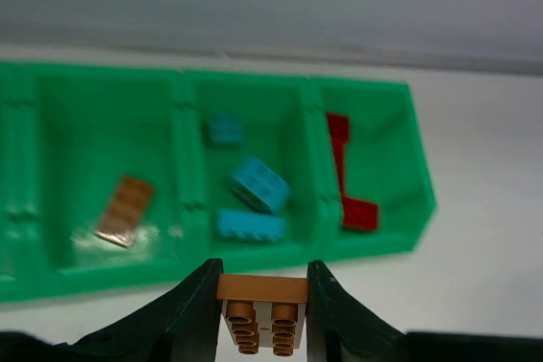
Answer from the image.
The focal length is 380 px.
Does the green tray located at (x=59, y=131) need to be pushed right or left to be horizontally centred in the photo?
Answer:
right
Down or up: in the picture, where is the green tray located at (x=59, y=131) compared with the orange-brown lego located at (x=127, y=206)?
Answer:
up
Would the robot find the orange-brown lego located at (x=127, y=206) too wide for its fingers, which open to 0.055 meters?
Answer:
no
